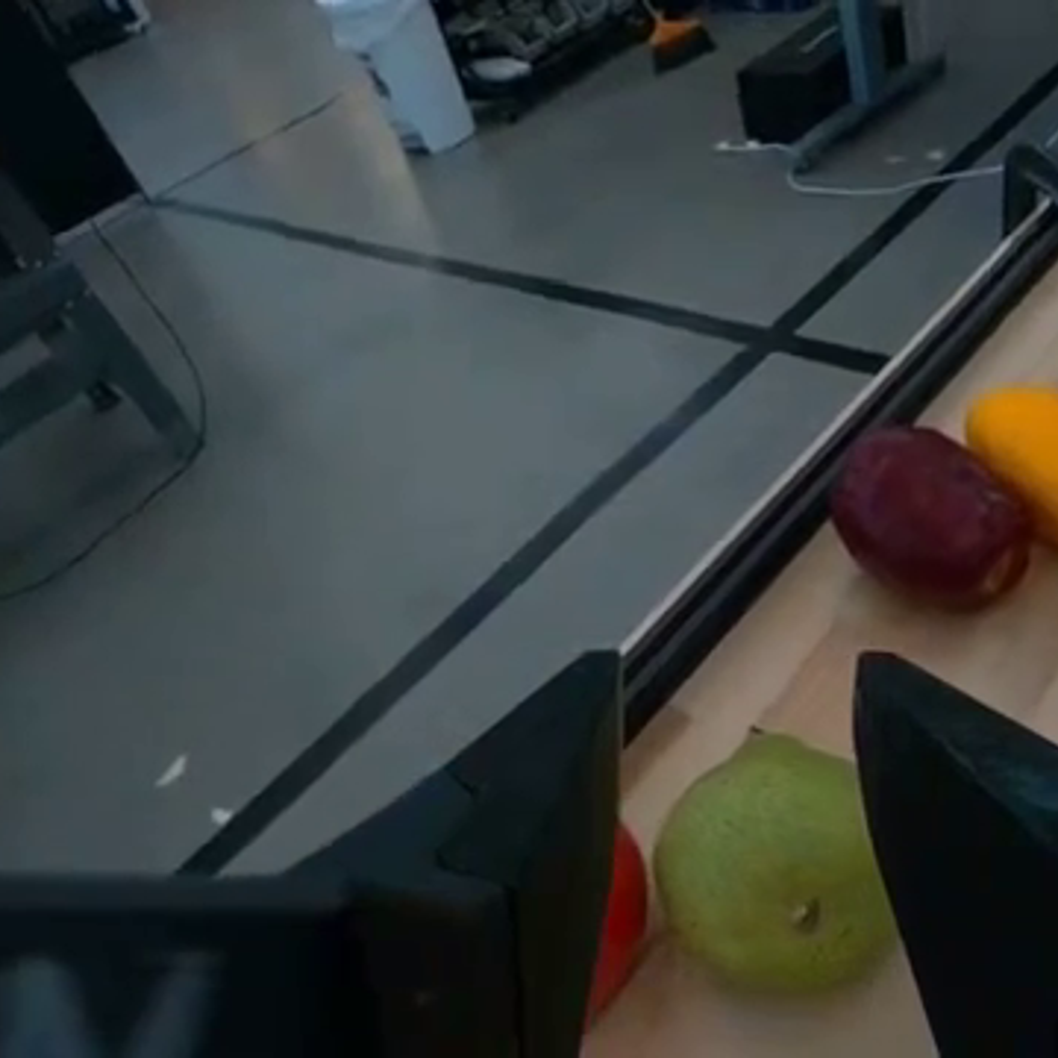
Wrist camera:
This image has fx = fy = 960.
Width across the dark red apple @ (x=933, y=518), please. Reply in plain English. About 8.6 cm, judging by the image.
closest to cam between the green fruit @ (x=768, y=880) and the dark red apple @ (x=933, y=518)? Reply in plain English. It's the green fruit.
